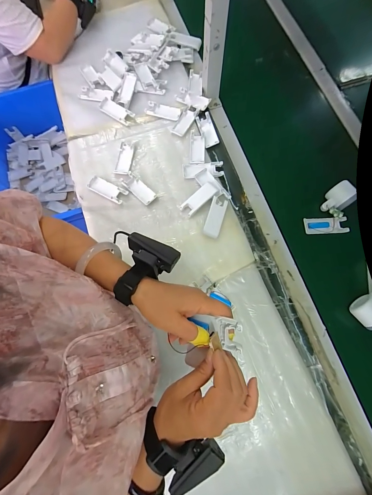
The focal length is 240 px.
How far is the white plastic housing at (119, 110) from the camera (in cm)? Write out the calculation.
Edge pixels: (101, 101), (135, 122)
True span ≈ 11.2 cm
Apparent span = √((135 - 101)² + (122 - 101)²) = 40 px
Depth = focal length · true span / apparent span = 240 · 11.2 / 40 = 67.2 cm
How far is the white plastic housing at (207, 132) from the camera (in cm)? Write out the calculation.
Edge pixels: (205, 112), (217, 144)
True span ≈ 9.6 cm
Apparent span = √((217 - 205)² + (144 - 112)²) = 34 px
Depth = focal length · true span / apparent span = 240 · 9.6 / 34 = 67.8 cm
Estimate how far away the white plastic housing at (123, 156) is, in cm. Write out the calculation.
Edge pixels: (128, 143), (121, 174)
True span ≈ 8.6 cm
Apparent span = √((128 - 121)² + (174 - 143)²) = 32 px
Depth = focal length · true span / apparent span = 240 · 8.6 / 32 = 64.5 cm
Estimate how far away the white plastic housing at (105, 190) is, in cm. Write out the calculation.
Edge pixels: (87, 184), (122, 202)
True span ≈ 9.9 cm
Apparent span = √((122 - 87)² + (202 - 184)²) = 39 px
Depth = focal length · true span / apparent span = 240 · 9.9 / 39 = 60.9 cm
